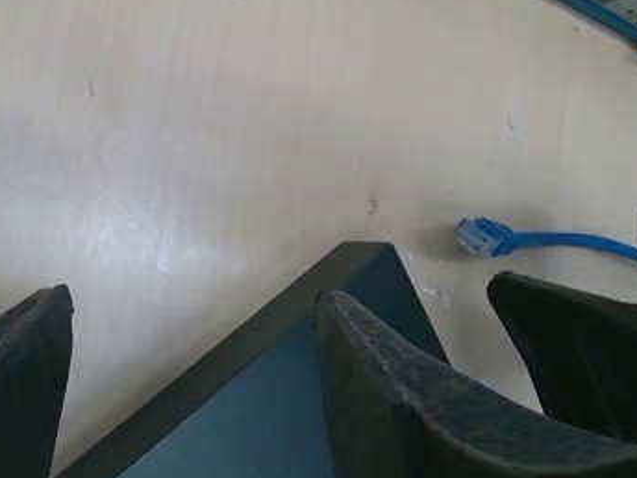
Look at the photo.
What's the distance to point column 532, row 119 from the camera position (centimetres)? Approx. 32.4 centimetres.
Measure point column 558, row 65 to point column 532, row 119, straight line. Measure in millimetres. Approx. 31 millimetres.
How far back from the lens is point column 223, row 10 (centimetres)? Approx. 23.2 centimetres.
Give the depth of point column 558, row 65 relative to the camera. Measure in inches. Approx. 13.2 inches.
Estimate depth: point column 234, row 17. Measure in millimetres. Approx. 234 millimetres.
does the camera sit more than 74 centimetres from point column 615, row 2 No.
